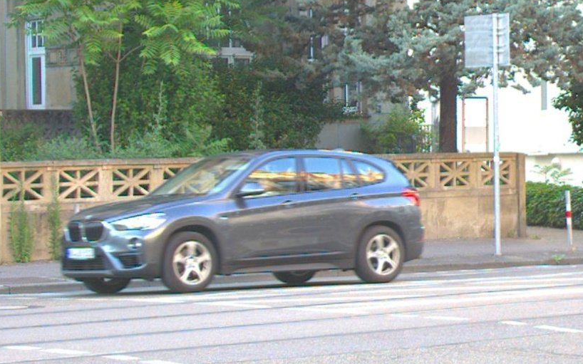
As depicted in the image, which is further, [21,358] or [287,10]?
[287,10]

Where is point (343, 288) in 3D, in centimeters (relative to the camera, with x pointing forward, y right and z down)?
(2653, 56, 115)

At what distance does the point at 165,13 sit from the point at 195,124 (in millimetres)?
3794

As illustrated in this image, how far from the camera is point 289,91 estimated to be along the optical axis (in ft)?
132

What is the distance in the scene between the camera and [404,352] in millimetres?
18619

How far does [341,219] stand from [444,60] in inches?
409

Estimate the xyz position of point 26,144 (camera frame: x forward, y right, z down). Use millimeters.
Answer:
(38190, -4115, -567)

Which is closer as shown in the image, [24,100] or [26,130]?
[26,130]

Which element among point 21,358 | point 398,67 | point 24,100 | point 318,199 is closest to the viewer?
point 21,358

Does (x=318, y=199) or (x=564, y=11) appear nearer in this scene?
(x=318, y=199)

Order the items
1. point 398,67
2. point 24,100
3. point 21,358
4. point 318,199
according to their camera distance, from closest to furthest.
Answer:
point 21,358
point 318,199
point 398,67
point 24,100

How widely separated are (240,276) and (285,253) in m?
0.73

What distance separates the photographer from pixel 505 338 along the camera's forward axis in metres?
19.6

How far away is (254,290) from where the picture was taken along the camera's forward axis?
2683 centimetres

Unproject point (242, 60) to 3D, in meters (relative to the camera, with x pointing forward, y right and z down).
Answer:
(40.83, -0.82, -2.01)

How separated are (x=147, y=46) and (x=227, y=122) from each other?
171 cm

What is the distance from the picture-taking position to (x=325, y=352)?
18647 millimetres

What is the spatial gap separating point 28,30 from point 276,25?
4194 mm

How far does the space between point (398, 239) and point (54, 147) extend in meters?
11.1

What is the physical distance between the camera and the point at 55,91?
40878 millimetres

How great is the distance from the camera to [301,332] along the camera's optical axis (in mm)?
20182

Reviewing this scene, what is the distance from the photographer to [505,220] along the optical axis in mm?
39738

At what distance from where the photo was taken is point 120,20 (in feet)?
117
